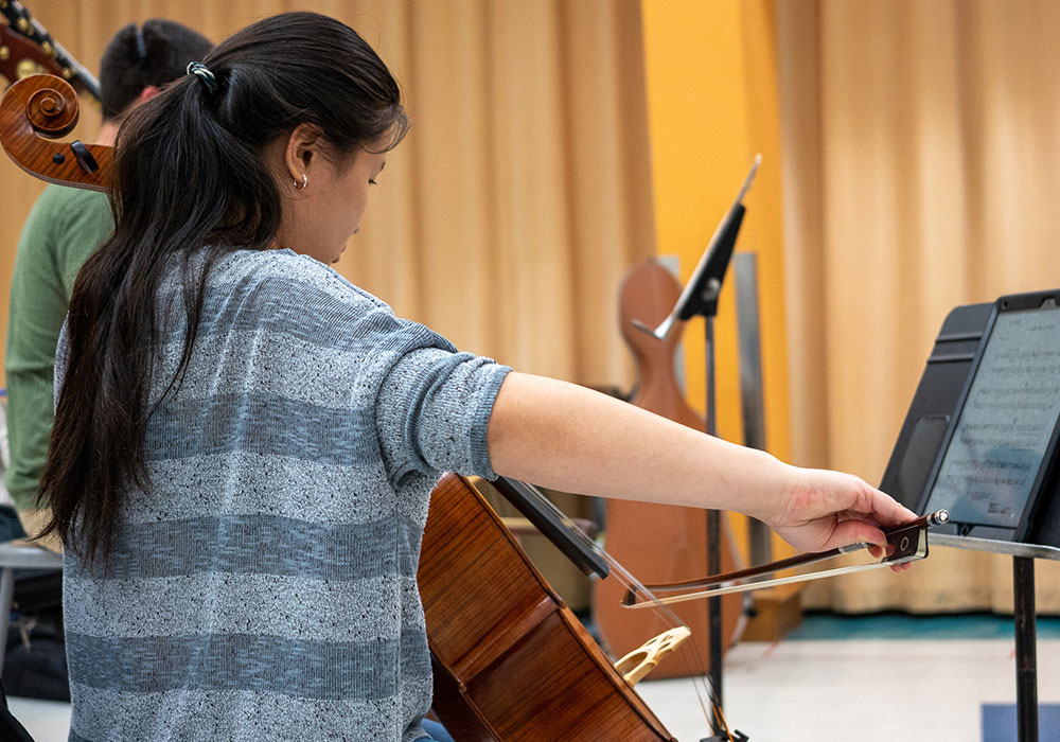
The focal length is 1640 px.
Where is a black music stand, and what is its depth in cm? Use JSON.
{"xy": [705, 307], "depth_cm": 321.0}
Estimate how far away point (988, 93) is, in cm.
464.3
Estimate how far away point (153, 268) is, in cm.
154.7
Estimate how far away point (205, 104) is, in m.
1.61
